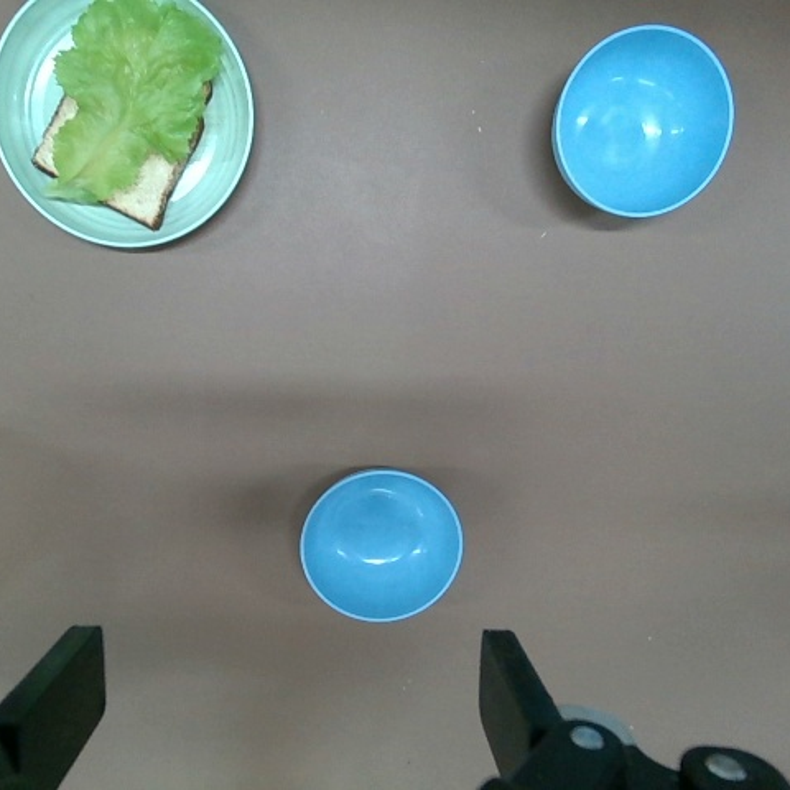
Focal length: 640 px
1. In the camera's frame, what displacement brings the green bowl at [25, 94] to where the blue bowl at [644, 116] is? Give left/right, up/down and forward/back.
0.49 m to the right, then 0.01 m down, then 0.02 m forward
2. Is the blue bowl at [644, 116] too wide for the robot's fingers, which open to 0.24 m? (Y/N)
N
